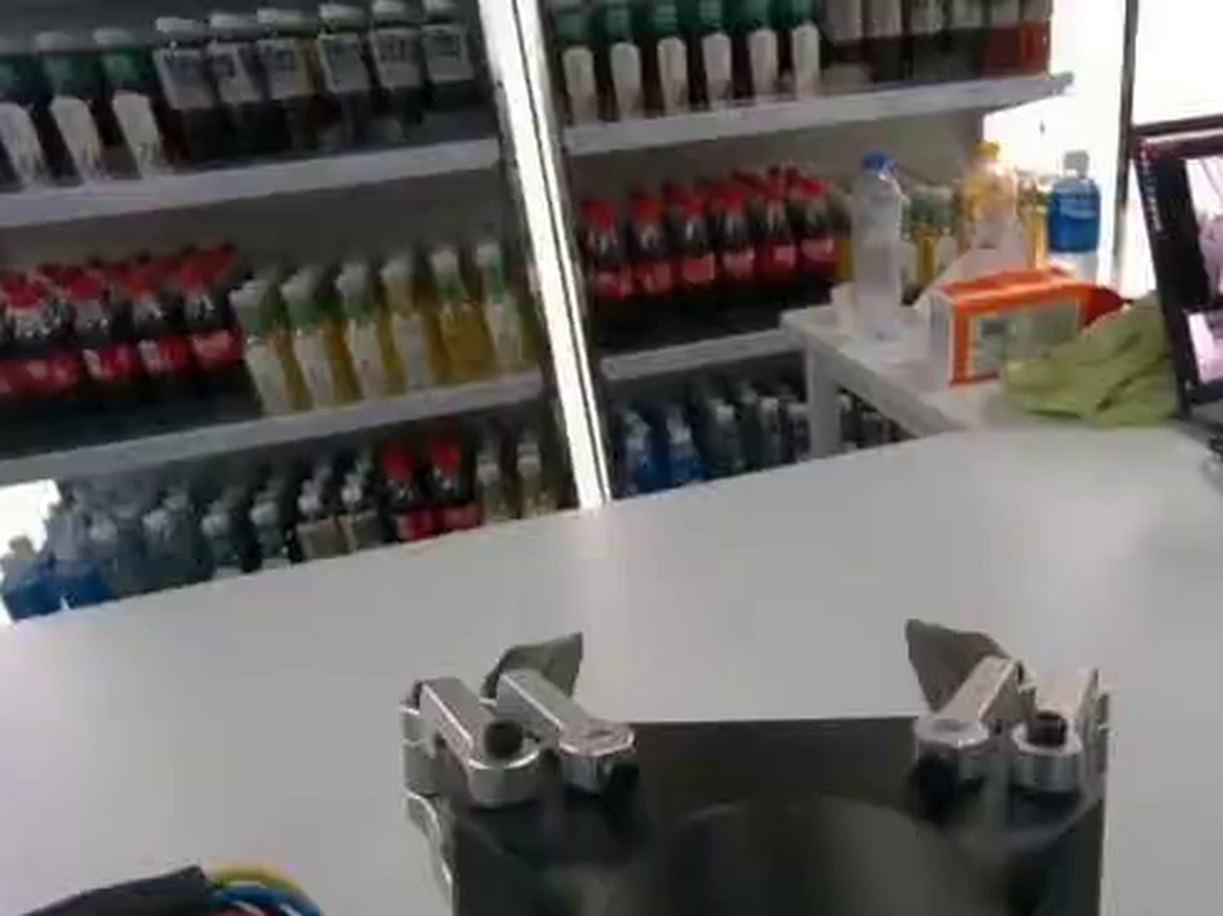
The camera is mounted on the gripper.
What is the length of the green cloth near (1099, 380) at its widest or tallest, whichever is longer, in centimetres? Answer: Around 12.2 cm, longest side.
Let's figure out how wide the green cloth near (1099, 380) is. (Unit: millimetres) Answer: roughly 86 mm
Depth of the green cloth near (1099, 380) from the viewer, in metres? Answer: Depth: 0.708 m.
